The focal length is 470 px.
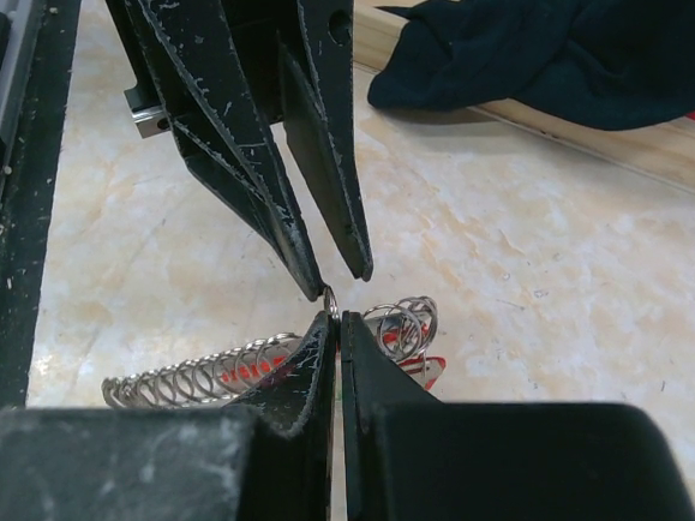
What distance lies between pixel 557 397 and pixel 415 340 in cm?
16.2

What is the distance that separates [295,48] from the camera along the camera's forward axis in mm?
142

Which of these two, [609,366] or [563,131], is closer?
[609,366]

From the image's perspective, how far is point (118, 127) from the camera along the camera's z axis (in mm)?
361

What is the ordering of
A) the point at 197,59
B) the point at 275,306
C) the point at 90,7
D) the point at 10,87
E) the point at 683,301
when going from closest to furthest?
the point at 197,59 < the point at 275,306 < the point at 683,301 < the point at 10,87 < the point at 90,7

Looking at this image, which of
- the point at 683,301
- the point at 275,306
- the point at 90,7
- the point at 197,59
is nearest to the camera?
the point at 197,59

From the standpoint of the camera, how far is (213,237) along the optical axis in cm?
31.3

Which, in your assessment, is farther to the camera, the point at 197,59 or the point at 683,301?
the point at 683,301

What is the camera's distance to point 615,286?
328 mm

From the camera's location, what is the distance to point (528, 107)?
15.58 inches

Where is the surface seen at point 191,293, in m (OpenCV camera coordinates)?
(-0.095, 0.020, 0.287)

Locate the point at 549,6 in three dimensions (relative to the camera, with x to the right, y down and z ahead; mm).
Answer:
(159, -200, 363)

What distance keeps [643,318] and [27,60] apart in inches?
20.69

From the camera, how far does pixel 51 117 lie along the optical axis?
365mm

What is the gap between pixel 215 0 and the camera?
121 mm

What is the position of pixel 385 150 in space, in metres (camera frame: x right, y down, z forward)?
(0.031, -0.089, 0.380)

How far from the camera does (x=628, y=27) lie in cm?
32.7

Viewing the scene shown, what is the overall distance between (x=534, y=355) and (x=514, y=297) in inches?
1.66

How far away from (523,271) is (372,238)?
0.108 m

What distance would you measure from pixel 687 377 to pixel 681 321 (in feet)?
0.143

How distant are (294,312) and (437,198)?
0.475ft

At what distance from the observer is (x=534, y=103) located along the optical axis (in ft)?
1.209

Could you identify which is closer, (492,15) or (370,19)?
(492,15)
